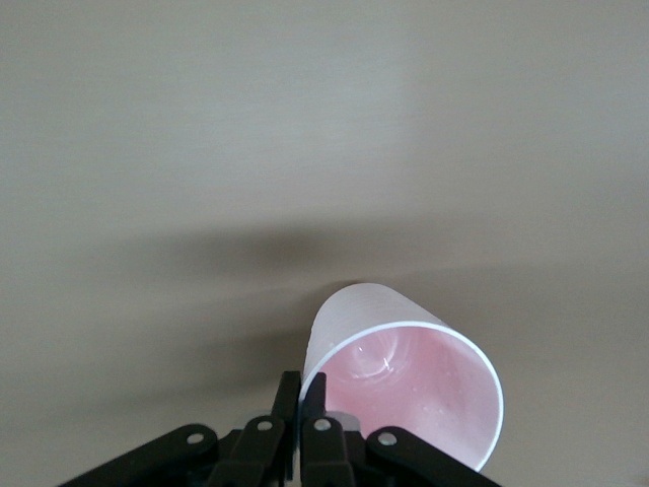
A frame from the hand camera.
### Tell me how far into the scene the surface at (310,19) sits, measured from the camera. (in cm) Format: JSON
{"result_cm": 21.7}

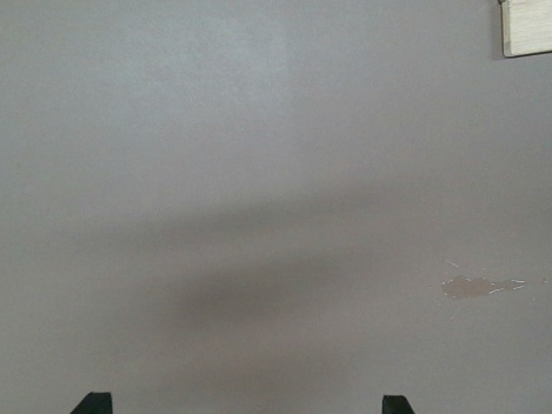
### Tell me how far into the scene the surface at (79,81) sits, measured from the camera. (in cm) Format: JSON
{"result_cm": 50.6}

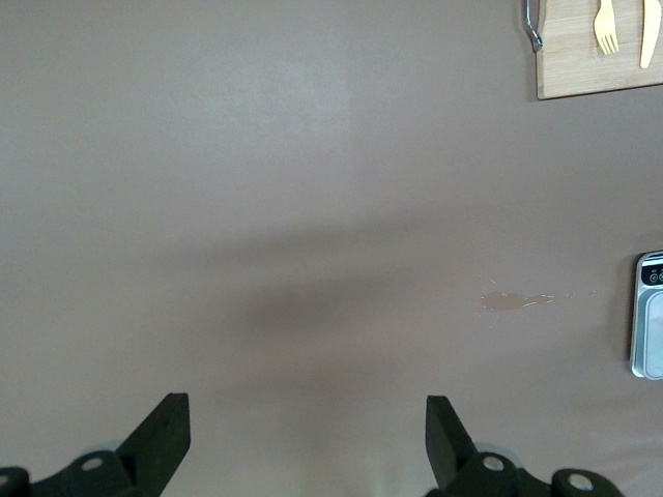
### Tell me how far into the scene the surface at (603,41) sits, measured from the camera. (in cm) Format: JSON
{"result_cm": 51.3}

